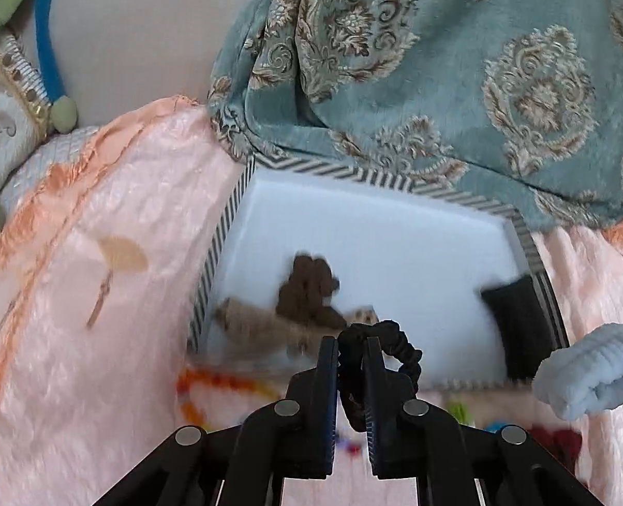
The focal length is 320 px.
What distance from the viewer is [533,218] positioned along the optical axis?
1.252 ft

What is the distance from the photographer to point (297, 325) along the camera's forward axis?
218 millimetres

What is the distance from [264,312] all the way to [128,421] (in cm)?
12.5

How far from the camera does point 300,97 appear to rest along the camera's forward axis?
1.331 ft

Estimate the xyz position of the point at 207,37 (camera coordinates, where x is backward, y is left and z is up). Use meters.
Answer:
(-0.401, 0.173, 0.338)

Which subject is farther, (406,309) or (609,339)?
(406,309)

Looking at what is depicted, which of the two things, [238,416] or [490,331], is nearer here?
[238,416]

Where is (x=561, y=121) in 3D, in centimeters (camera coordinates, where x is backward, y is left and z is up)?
(-35.0, -37.6, 21.3)

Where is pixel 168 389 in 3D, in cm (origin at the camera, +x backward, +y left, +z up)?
(-19.0, 10.1, -9.1)

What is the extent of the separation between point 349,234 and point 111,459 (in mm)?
290

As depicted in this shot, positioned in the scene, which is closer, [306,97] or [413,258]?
[413,258]

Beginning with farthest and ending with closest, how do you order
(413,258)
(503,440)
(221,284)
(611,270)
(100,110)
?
(100,110), (611,270), (413,258), (221,284), (503,440)

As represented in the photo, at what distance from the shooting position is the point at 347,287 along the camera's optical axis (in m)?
0.279

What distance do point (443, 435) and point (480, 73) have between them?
457mm

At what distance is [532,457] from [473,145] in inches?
17.20

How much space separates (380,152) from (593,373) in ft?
1.181

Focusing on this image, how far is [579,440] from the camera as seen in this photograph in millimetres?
170

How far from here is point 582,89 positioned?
313mm

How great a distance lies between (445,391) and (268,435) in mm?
207

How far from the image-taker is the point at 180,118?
0.401 metres

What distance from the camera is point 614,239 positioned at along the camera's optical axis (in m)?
0.384

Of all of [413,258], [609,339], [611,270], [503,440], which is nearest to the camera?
[503,440]

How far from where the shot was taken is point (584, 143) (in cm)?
35.1
